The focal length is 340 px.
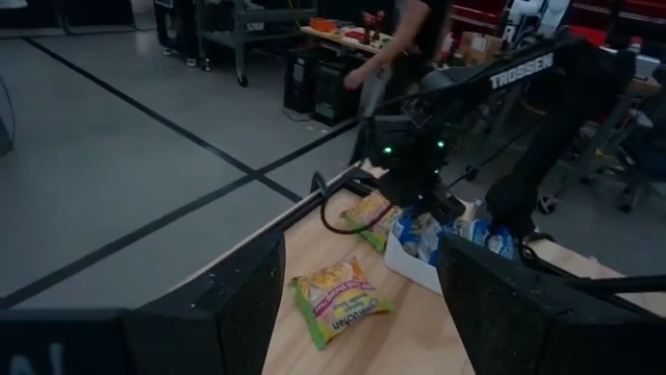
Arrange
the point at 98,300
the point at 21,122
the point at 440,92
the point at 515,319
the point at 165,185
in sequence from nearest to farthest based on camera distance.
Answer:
1. the point at 515,319
2. the point at 440,92
3. the point at 98,300
4. the point at 165,185
5. the point at 21,122

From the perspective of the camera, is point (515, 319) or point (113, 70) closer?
point (515, 319)

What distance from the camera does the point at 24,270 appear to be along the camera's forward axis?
145.0 centimetres

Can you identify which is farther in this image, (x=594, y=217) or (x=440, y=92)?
(x=594, y=217)

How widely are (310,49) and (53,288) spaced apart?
289.3 cm

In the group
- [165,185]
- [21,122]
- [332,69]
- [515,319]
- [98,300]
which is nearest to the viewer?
[515,319]

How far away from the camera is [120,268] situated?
1.54 metres

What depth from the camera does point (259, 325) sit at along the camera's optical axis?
81mm

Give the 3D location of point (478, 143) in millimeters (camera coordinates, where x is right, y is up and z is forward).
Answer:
(1436, 474, 3373)

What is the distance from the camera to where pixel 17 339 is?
34mm

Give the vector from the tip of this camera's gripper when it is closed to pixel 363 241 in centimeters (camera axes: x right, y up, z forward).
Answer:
(4.9, -8.6, 58.9)

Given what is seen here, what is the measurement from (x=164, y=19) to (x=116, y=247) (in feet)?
11.10

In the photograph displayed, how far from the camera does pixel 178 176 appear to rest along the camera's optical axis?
2.18 meters

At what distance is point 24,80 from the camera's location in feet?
9.53

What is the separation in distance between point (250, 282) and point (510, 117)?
333.4cm

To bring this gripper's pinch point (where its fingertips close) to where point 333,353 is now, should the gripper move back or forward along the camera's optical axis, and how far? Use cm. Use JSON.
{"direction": "forward", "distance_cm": 38.2}

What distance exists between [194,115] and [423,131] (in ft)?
9.38

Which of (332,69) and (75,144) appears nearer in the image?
(75,144)

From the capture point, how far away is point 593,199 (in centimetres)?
286.9

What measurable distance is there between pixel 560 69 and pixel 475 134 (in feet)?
10.81

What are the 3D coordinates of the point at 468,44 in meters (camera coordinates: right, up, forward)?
(1.272, 1.390, 3.185)

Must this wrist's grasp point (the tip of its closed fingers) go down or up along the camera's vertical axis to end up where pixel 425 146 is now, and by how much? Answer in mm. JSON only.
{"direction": "up", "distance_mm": 85}

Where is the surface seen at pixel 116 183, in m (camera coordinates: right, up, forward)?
(-1.322, 0.040, 2.017)

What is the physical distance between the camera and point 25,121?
7.855 feet

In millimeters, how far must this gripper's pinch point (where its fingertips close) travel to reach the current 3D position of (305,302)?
454

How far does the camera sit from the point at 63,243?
159.8 centimetres

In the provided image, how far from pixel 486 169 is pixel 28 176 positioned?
127.70 inches
